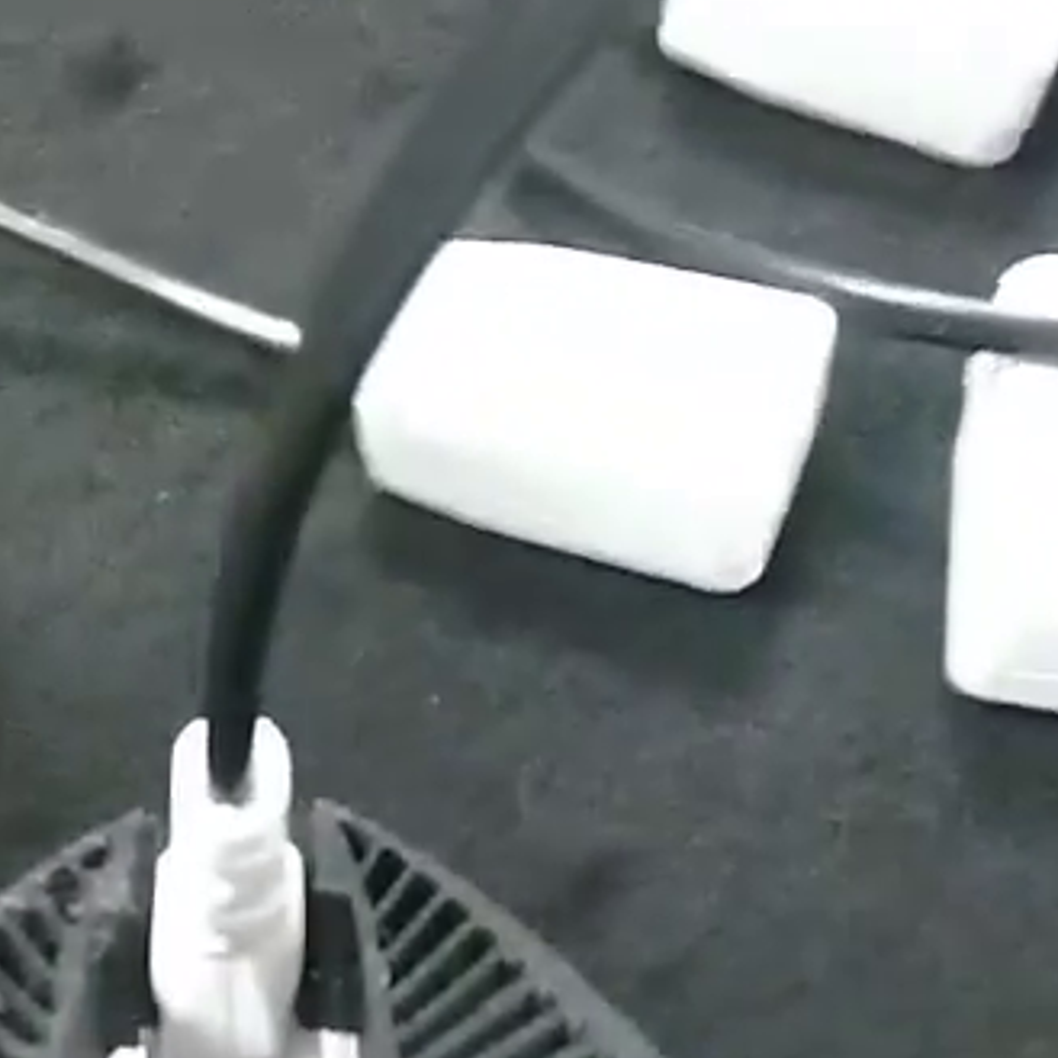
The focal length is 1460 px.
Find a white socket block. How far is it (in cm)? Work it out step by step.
Position in the image: (602, 406)
Opposite edges: (550, 548), (628, 263)
Apparent span = sqrt((628 - 550)^2 + (548 - 263)^2) = 295 px
Physical span: about 3.4 cm
Depth = focal length * physical span / apparent span = 1460 * 3.4 / 295 = 16.8 cm
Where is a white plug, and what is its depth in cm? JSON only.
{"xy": [905, 33], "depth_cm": 18.3}
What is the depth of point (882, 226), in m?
0.189
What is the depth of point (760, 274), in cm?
18.6
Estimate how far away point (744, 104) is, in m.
0.202
